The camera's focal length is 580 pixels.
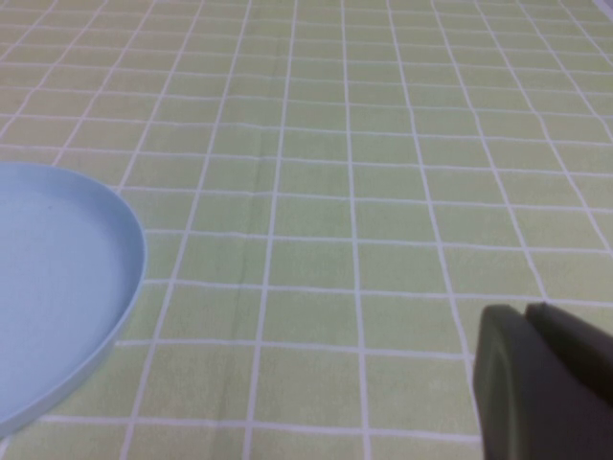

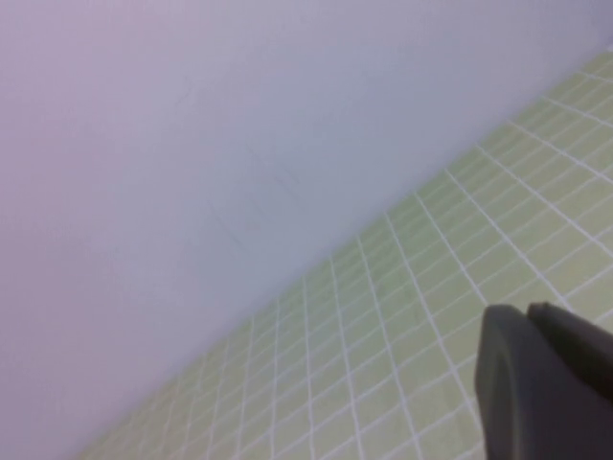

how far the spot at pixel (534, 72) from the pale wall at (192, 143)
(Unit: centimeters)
44.9 centimetres
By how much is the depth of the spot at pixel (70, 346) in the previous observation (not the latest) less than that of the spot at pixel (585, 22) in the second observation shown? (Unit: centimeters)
46.0 centimetres
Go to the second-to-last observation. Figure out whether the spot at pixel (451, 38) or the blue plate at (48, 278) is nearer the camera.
the blue plate at (48, 278)
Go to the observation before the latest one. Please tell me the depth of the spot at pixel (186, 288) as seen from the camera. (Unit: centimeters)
30.7 centimetres
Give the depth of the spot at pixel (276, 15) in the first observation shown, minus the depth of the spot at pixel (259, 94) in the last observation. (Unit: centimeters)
-11.2 centimetres
